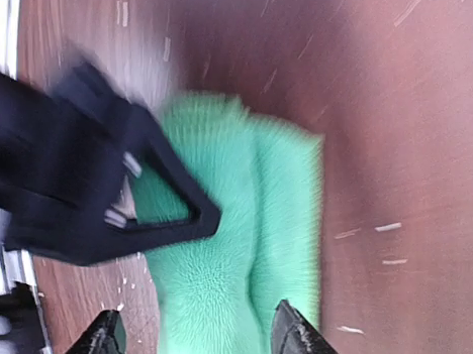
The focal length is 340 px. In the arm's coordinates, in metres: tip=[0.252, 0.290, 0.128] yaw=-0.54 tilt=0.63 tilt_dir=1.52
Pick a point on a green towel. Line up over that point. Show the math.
Green towel: pixel (222, 284)
Spot straight below the gripper: (256, 260)
Error right in the picture ≈ -0.015 m
Error up in the picture ≈ -0.010 m
Picture right, in the arm's axes = (cos(yaw), sin(yaw)) = (cos(-0.54), sin(-0.54)) = (0.858, -0.514)
Picture up, in the arm's axes = (-sin(yaw), cos(yaw)) = (0.514, 0.858)
Move = error right · picture right + error up · picture up = -0.015 · (0.858, -0.514) + (-0.010) · (0.514, 0.858) = (-0.018, -0.001) m
Target = tip + move = (0.252, 0.290) + (-0.018, -0.001) = (0.234, 0.289) m
Length of the move = √((-0.018)² + (-0.001)²) = 0.018 m
Lined up already (within 0.02 m)? 0.018 < 0.02, so yes
